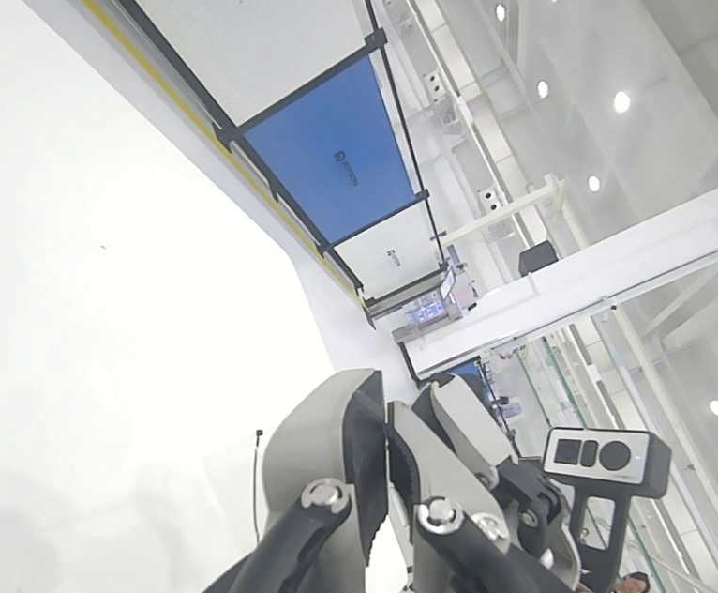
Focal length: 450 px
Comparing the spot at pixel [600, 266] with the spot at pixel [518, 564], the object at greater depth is the spot at pixel [600, 266].
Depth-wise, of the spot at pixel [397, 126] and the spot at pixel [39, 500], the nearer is the spot at pixel [39, 500].
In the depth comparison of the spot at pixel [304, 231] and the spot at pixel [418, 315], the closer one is the spot at pixel [304, 231].
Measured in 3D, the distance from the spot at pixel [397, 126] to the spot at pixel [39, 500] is 2.44 m.
